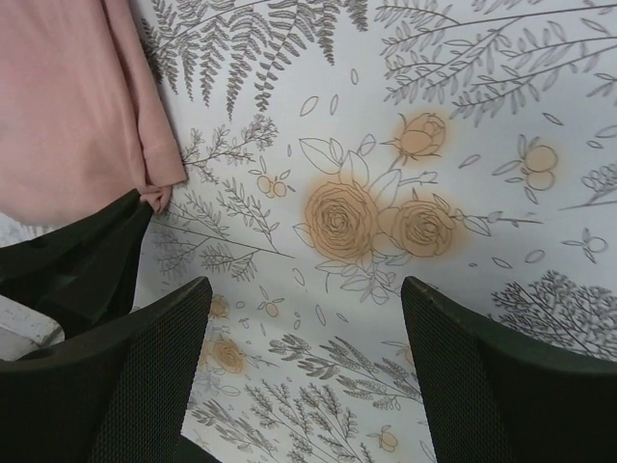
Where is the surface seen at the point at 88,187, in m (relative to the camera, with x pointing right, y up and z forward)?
(-0.147, 0.032, 0.250)

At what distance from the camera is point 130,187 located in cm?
24.6

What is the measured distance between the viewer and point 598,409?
5.1 cm

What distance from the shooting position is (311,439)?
0.246 m

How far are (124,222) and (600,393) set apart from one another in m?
0.251

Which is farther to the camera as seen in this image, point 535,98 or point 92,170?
point 92,170

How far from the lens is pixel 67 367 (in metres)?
0.063

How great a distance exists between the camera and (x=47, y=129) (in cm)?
25.6

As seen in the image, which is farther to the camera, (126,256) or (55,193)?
(55,193)

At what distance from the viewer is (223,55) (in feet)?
0.645

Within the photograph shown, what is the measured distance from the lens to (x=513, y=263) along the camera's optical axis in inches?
5.96

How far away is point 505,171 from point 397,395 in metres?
0.126

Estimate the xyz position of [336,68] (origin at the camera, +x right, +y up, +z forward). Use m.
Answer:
(0.012, 0.074, 0.167)

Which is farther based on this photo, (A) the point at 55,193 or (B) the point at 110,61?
(A) the point at 55,193

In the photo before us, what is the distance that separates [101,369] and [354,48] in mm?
150

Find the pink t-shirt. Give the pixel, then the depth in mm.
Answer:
(76, 106), 238 mm

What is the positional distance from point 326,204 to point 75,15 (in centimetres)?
18.3

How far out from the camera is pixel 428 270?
0.171m
